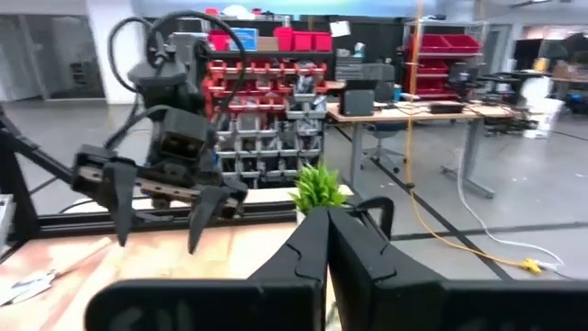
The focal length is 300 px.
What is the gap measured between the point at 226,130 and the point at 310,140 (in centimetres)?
65.6

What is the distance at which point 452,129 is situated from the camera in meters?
5.069

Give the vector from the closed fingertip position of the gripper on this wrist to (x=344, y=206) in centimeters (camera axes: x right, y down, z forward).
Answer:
(10.9, 7.9, 62.1)

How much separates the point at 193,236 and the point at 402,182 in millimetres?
2982

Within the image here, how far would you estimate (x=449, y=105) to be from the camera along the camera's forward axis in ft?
8.226

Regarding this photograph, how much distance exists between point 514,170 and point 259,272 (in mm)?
4128

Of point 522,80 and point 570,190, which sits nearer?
point 570,190

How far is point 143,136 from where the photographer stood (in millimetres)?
4131

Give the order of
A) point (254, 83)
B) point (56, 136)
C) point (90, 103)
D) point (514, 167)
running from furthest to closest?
point (90, 103) > point (56, 136) > point (514, 167) > point (254, 83)

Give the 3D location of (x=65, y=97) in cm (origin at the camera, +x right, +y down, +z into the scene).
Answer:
(-409.3, -122.6, 521.2)

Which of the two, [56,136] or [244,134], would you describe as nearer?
[244,134]

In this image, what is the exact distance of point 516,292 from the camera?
34mm

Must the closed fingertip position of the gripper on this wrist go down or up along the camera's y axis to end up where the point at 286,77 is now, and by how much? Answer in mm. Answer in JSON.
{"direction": "up", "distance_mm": 678}

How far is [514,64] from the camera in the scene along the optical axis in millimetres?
4950

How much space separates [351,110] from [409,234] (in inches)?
39.61

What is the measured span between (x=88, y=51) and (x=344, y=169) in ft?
16.031

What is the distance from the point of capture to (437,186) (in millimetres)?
2964

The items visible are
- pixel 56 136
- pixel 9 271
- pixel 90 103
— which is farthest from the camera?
pixel 90 103

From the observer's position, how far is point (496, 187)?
293.4 cm

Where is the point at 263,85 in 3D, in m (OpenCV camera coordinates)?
(-0.241, -0.611, 2.215)

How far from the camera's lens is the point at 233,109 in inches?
87.63

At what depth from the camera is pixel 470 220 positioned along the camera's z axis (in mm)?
2349

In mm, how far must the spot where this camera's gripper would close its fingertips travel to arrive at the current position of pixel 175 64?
336

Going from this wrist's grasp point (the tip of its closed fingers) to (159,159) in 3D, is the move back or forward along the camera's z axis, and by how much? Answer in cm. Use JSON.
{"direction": "forward", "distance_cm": 22.5}

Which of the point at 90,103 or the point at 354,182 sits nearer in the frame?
the point at 354,182

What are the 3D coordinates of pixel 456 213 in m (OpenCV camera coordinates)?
(1.343, 0.392, 2.458)

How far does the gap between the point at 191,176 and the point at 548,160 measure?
4.652 m
